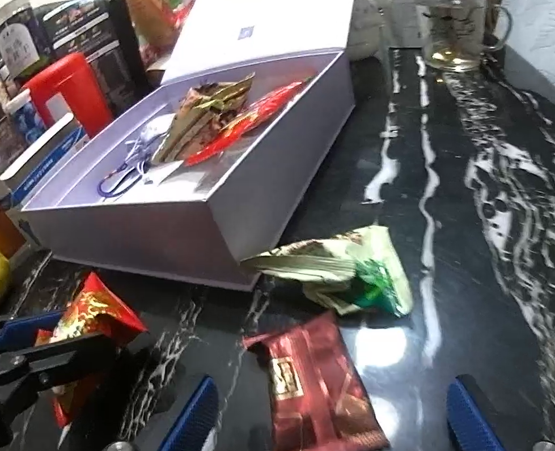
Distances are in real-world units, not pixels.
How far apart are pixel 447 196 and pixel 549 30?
582 millimetres

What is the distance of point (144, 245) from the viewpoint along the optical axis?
0.615ft

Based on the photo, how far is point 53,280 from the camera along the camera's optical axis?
25.0 centimetres

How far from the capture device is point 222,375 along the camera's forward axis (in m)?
0.143

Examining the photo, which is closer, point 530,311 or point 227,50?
point 530,311

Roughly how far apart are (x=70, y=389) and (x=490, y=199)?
244 mm

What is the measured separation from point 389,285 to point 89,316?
0.443ft

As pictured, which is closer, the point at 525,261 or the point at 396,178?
the point at 525,261

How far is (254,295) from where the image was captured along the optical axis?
17.3cm

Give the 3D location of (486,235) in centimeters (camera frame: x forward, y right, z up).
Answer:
(15.9, 10.8, -0.2)

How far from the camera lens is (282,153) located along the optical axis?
0.192m

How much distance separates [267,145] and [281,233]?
51 millimetres

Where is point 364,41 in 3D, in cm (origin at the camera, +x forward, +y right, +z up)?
(41.4, 10.4, 25.1)

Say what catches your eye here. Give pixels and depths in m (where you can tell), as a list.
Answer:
- green-gold packet [346,275]: 0.138 m
- glass cup [454,31]
- red container [67,93]: 0.329 m
- black marble table [482,246]: 0.154 m
- dark red packet [317,399]: 0.111 m

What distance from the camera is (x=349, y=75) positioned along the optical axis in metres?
0.292

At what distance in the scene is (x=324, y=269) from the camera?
14.3cm

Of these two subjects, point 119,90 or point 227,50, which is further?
point 119,90

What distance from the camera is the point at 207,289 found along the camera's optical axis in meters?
0.186
